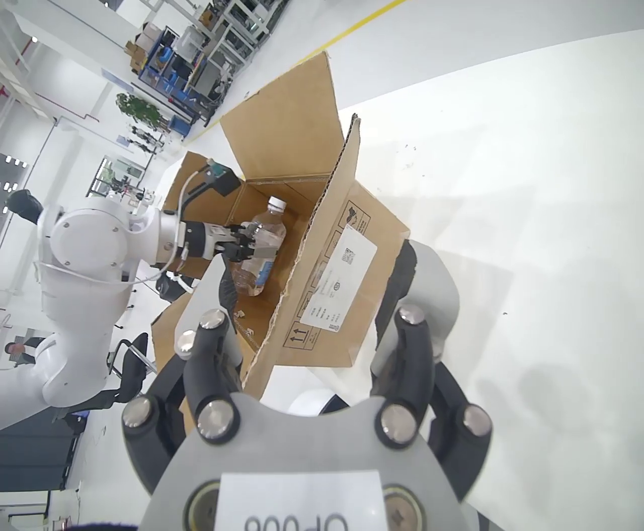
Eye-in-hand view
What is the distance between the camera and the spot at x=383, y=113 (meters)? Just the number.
0.509

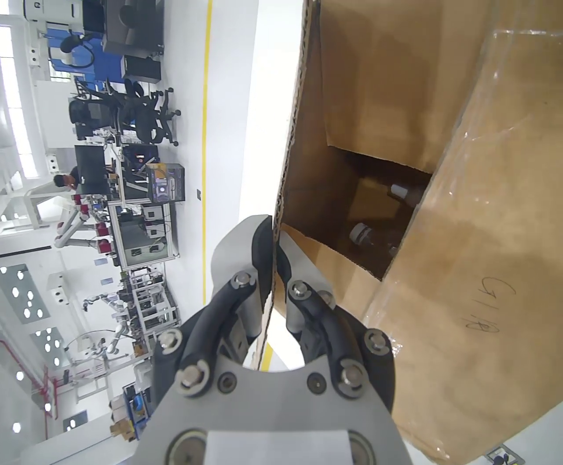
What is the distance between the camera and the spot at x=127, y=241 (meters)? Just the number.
3.316

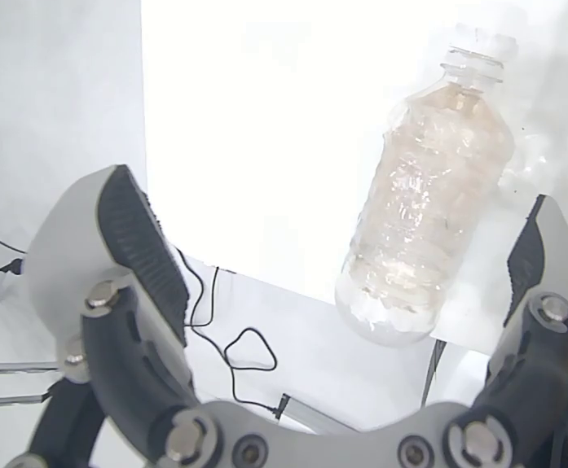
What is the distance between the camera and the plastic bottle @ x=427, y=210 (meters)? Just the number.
0.222

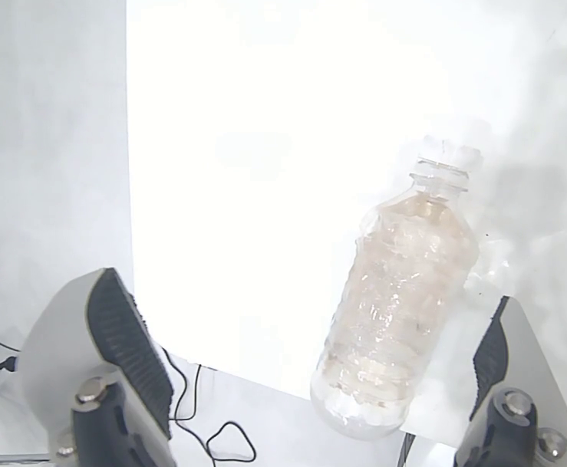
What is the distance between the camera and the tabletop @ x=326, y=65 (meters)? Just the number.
0.237

